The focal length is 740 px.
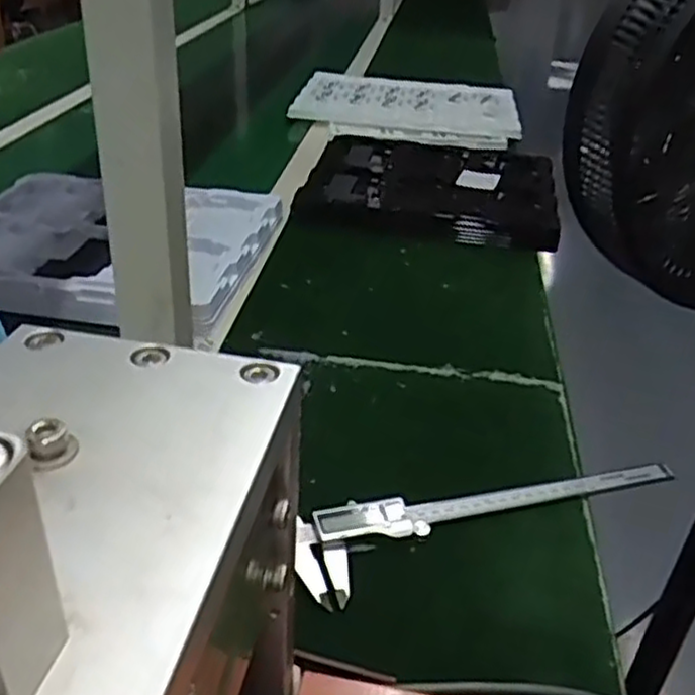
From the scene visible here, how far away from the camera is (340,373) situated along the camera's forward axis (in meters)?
0.624

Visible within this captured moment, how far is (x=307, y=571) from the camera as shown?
17.27 inches

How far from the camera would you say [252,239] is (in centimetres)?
77.0

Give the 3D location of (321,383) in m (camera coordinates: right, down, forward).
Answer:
(-0.021, 0.029, 0.610)

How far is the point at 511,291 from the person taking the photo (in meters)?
0.810

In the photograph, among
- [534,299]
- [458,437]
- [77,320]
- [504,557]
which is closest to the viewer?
[504,557]

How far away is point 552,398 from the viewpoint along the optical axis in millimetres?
617

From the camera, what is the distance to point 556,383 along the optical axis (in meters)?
0.627

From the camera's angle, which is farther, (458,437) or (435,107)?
(435,107)

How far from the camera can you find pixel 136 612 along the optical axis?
0.130 metres

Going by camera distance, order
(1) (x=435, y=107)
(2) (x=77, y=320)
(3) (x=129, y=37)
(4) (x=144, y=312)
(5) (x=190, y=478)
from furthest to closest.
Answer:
1. (1) (x=435, y=107)
2. (2) (x=77, y=320)
3. (4) (x=144, y=312)
4. (3) (x=129, y=37)
5. (5) (x=190, y=478)

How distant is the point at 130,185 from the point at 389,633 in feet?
1.020

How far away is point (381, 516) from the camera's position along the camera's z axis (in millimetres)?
466

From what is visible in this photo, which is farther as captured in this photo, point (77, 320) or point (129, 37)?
point (77, 320)

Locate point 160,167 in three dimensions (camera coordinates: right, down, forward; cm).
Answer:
(-11.6, -11.2, 46.2)

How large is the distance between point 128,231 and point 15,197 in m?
0.435

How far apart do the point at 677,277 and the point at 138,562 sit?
1.890 ft

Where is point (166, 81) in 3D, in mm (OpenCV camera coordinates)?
(-109, -160, 449)

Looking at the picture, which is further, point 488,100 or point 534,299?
point 488,100

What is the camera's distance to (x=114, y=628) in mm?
127

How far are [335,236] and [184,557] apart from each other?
702 millimetres

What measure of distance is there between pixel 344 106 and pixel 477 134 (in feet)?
0.781

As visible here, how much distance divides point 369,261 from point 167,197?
33.9 centimetres
